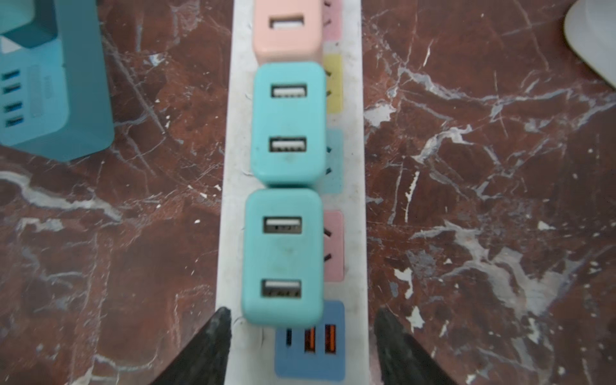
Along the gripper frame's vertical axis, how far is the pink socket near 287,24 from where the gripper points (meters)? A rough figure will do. Go 0.10 meters up.
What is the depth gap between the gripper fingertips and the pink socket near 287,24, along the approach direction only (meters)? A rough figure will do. The pink socket near 287,24 is 0.03 meters ahead.
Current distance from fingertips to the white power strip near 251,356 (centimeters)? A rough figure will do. About 4 centimeters.
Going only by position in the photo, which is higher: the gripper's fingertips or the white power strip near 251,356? In the photo, the gripper's fingertips appear higher than the white power strip near 251,356.
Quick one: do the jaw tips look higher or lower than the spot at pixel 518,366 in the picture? The jaw tips are higher in the picture.
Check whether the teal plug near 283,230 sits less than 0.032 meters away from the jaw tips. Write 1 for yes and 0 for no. 0
